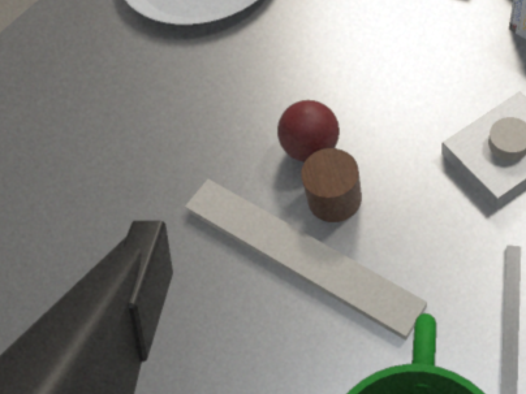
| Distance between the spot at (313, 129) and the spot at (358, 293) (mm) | 103 |
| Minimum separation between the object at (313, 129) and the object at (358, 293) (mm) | 38 |
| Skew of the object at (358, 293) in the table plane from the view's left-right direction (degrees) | 36 |
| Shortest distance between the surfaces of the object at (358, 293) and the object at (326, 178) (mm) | 15 |
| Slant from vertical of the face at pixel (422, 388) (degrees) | 0 |
